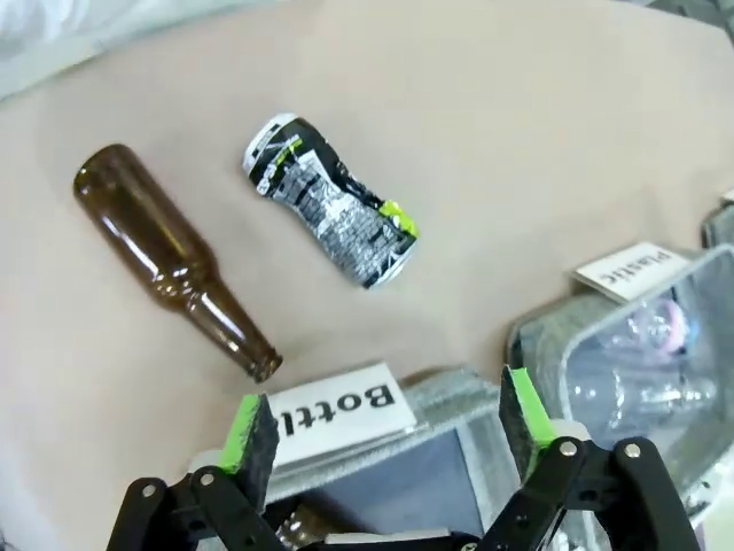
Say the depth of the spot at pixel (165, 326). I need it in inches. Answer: 11.3 inches
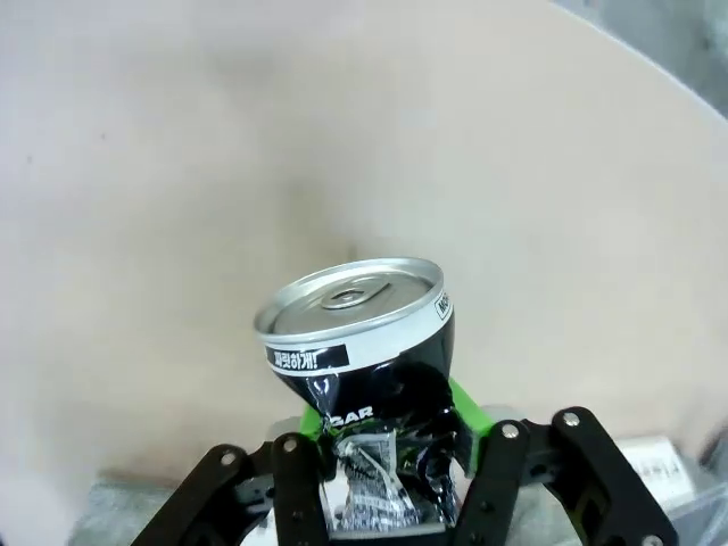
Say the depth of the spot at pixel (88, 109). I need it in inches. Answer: 6.5 inches
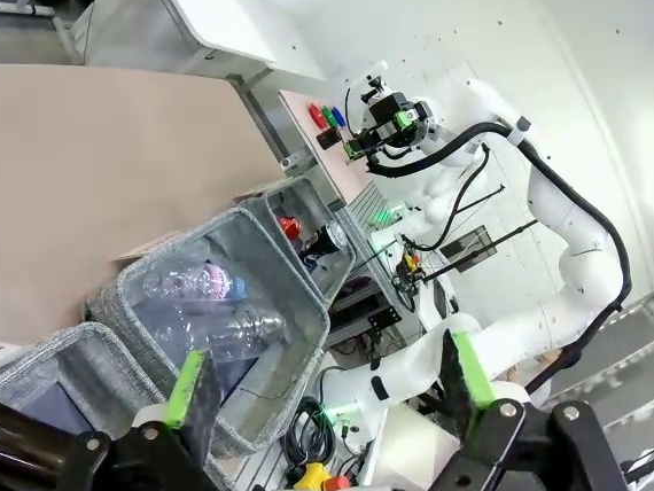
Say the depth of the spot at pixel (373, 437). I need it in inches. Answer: 37.1 inches
